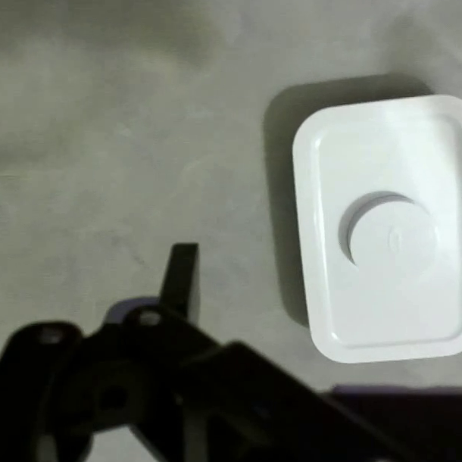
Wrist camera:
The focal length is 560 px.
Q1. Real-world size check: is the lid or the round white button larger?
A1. lid

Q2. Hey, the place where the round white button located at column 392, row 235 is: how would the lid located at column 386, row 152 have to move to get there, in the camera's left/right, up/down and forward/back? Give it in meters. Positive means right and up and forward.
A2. (0.004, -0.047, 0.003)

